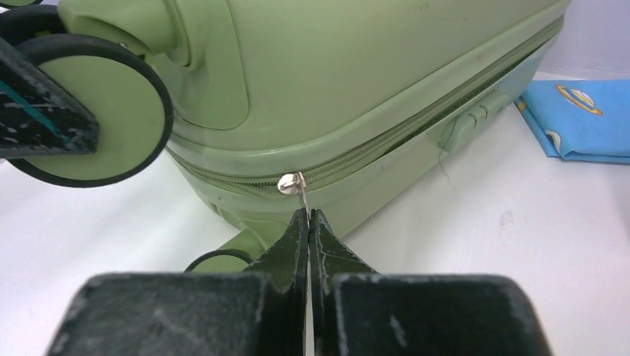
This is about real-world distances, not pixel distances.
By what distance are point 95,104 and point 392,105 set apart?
132mm

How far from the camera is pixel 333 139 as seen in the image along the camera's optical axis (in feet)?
0.519

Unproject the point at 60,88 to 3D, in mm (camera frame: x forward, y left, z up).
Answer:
(97, 77, 28)

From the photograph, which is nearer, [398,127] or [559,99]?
[398,127]

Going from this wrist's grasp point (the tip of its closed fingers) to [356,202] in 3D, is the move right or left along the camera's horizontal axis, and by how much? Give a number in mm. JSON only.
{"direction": "right", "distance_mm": 32}

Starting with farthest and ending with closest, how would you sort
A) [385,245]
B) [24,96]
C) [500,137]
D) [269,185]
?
1. [500,137]
2. [385,245]
3. [269,185]
4. [24,96]

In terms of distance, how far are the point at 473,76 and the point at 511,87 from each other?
11.3 centimetres

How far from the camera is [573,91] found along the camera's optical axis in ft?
1.271

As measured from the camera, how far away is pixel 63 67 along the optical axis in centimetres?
9.8

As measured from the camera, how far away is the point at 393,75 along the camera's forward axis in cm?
16.2

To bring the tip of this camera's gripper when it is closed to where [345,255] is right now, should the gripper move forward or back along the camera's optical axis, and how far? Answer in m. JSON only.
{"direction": "back", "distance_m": 0.060}

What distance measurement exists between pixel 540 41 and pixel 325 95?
9.53 inches

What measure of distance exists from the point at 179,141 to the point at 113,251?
180mm

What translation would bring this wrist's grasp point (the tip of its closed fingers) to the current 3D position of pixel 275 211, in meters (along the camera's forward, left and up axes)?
(0.038, 0.020, -0.002)

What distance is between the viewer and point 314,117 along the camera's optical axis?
14.9 centimetres

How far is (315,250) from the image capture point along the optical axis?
0.311 ft

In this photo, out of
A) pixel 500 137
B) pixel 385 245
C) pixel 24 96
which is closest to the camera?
pixel 24 96

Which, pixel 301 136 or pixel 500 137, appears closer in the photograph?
pixel 301 136

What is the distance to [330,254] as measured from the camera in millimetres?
91

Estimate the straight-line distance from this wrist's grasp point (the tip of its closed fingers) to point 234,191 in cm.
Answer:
5.1

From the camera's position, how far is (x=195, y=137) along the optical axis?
0.158 meters

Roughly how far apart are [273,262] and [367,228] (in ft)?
0.698

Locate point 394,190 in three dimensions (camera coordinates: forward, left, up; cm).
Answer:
(26.4, -6.7, -0.9)

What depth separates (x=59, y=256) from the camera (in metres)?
0.280

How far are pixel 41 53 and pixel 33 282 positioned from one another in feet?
0.844

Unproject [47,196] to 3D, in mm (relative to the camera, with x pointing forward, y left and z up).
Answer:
(331, 277, -18)

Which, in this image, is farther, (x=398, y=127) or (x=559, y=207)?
(x=559, y=207)
